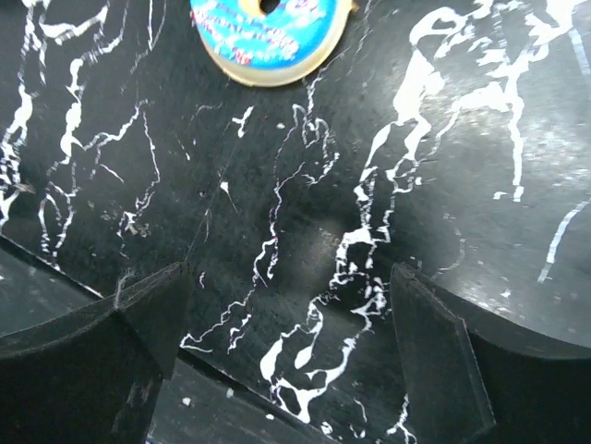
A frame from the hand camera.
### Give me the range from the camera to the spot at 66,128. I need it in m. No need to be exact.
0.23 m

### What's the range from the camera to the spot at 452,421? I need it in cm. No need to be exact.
9 cm

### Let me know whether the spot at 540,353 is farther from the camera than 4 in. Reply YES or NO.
NO

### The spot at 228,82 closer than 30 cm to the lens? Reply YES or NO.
YES

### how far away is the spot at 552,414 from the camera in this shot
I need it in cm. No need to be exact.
5 cm

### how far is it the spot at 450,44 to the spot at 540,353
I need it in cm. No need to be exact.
15 cm

